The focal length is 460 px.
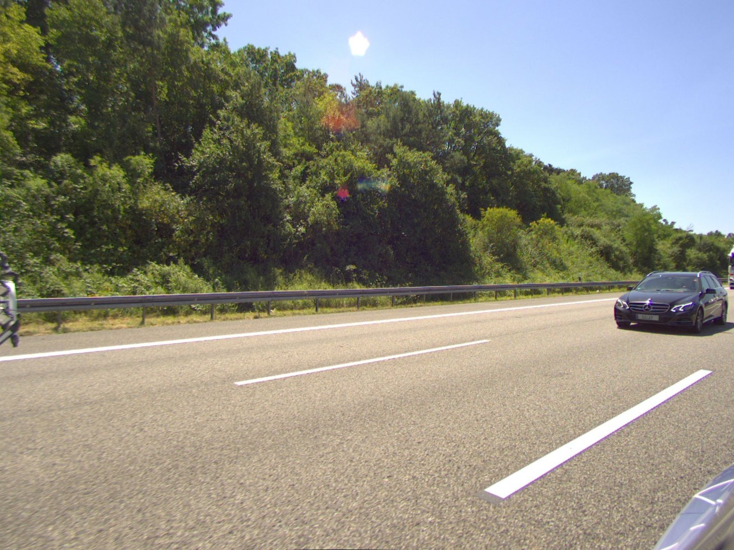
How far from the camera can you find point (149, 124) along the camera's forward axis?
240 cm

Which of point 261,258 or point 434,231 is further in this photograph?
point 434,231

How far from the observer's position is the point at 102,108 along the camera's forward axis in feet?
8.69

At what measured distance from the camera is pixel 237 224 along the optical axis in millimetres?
18734

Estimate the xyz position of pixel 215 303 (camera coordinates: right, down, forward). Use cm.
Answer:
(-462, 84, 1365)

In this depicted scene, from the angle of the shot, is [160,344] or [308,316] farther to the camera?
[308,316]

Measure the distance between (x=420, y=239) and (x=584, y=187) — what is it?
4807 cm

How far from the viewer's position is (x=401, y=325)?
1176 centimetres

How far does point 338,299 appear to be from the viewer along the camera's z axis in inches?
751

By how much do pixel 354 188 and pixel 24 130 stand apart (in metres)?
22.9

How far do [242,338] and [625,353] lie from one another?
731cm

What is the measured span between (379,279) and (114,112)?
20671 mm

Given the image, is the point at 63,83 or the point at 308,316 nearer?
the point at 63,83

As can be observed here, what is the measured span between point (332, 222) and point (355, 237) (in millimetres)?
1558

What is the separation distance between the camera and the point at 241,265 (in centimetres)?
1825

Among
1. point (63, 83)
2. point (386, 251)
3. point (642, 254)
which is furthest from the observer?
point (642, 254)

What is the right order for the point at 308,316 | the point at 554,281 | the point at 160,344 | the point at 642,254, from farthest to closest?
the point at 642,254 → the point at 554,281 → the point at 308,316 → the point at 160,344

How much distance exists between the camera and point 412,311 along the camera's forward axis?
15.6 metres

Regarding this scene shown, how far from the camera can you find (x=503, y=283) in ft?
79.3

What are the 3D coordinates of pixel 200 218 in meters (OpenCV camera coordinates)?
(-6.78, -2.20, 18.18)

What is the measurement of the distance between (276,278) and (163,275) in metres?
4.71

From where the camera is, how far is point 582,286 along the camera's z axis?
35.3m

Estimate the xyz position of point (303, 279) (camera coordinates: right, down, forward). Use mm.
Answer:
(-2796, 174, 19602)
